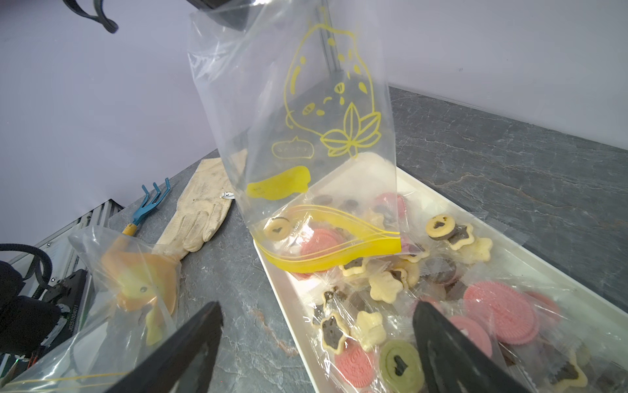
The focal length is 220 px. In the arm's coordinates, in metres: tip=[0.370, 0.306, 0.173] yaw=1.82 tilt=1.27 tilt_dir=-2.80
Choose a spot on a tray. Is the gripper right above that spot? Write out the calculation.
Tray: at (520, 262)
Where the gripper would land: (362, 371)
Error right in the image ≈ 0.156 m
Error up in the image ≈ 0.071 m
Image right, in the arm's axes = (cos(yaw), sin(yaw)) = (cos(1.82), sin(1.82)) = (-0.247, 0.969)
Image up, in the arm's axes = (-sin(yaw), cos(yaw)) = (-0.969, -0.247)
Move = error right × image right + error up × image up = 0.156 × (-0.247, 0.969) + 0.071 × (-0.969, -0.247) = (-0.107, 0.134) m
Goal = tip + move = (0.370, 0.306) + (-0.107, 0.134) = (0.263, 0.440) m
Length of the move = √((-0.107)² + 0.134²) = 0.171 m
Lined up (within 0.02 m)? 0.171 ≥ 0.02, so no
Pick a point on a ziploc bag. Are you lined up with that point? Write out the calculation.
Ziploc bag: at (129, 322)
Where the gripper would land: (362, 371)
Error right in the image ≈ -0.288 m
Error up in the image ≈ 0.054 m
Image right, in the arm's axes = (cos(yaw), sin(yaw)) = (cos(1.82), sin(1.82)) = (-0.247, 0.969)
Image up, in the arm's axes = (-sin(yaw), cos(yaw)) = (-0.969, -0.247)
Move = error right × image right + error up × image up = -0.288 × (-0.247, 0.969) + 0.054 × (-0.969, -0.247) = (0.019, -0.292) m
Goal = tip + move = (0.370, 0.306) + (0.019, -0.292) = (0.389, 0.014) m
Length of the move = √(0.019² + (-0.292)²) = 0.293 m
Lined up (within 0.02 m)? 0.293 ≥ 0.02, so no
